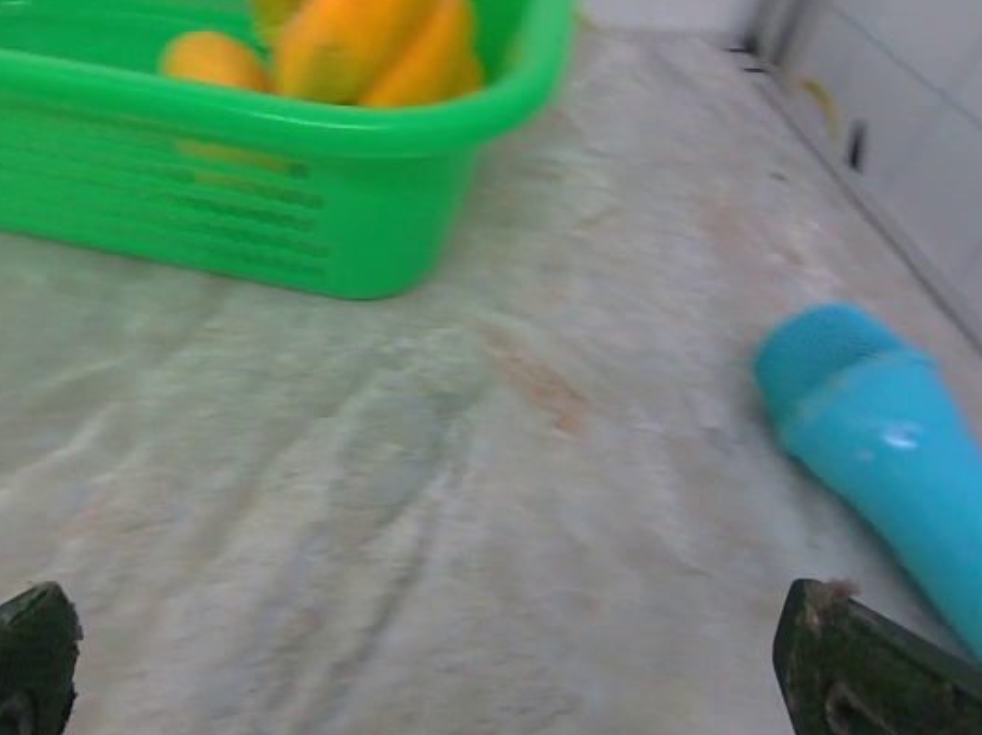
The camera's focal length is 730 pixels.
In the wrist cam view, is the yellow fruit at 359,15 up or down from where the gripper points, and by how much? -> Estimate: 7.0 centimetres up.
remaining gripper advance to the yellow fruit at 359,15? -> Close to 20.1 centimetres.
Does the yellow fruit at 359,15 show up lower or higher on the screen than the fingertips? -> In the frame, the yellow fruit at 359,15 appears higher than the fingertips.
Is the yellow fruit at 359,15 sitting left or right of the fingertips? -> The answer is left.
